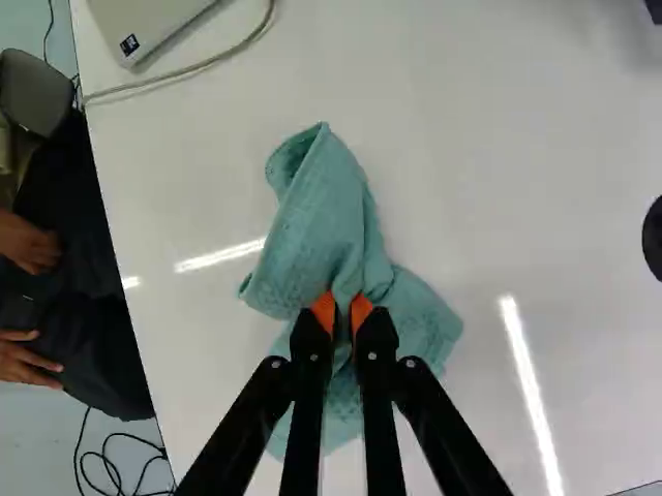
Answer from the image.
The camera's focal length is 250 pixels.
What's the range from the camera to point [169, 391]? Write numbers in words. Two hundred twenty-one millimetres
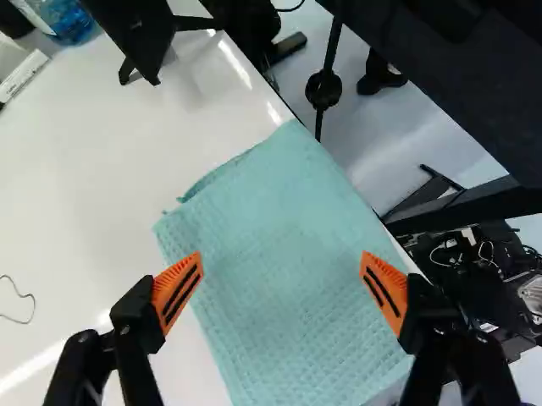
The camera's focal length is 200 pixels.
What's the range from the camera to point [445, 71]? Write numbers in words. Two hundred millimetres
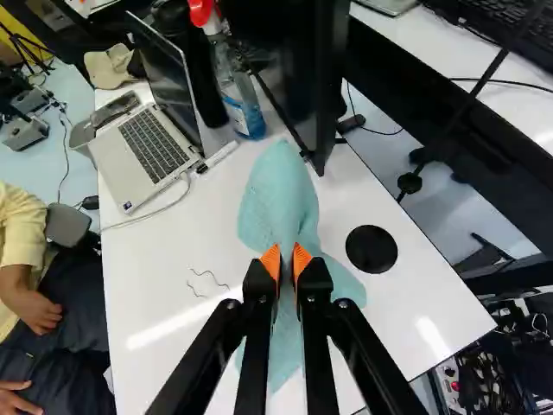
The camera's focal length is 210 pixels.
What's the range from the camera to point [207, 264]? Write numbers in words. Three hundred ninety-three millimetres
